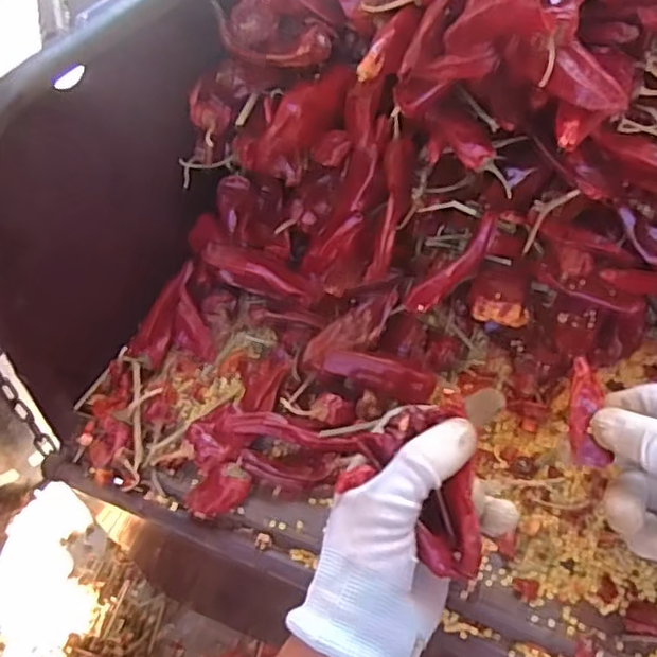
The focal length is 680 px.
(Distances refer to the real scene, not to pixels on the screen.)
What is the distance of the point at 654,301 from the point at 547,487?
176mm

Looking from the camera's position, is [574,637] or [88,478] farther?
[88,478]

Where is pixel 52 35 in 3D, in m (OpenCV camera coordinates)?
(-0.157, -0.166, 0.384)

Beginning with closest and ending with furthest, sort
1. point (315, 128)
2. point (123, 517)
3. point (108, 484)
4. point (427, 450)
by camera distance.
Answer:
point (427, 450) < point (108, 484) < point (315, 128) < point (123, 517)

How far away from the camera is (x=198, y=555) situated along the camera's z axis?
33.25 inches

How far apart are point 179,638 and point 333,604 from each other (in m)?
0.57

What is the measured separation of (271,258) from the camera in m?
0.51

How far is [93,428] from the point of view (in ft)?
1.51

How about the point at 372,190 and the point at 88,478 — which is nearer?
the point at 88,478

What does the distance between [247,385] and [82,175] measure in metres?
0.18

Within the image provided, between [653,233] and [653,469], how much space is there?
20.3cm

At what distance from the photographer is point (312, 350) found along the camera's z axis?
47.0cm

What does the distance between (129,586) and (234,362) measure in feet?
1.50

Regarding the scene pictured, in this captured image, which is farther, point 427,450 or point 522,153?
point 522,153

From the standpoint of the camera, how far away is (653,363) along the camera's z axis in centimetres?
45.9

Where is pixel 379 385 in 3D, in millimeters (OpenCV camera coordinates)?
(33, 37, 437)

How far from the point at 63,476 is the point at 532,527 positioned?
11.86 inches

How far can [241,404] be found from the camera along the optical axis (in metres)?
0.46

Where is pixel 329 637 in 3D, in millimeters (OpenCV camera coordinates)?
(0, 138, 302)

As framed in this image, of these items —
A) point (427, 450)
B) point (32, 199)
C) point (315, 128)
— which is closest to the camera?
point (427, 450)

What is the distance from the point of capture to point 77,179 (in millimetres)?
439

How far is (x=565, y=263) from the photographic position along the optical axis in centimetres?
43.7

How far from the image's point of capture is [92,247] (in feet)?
1.60
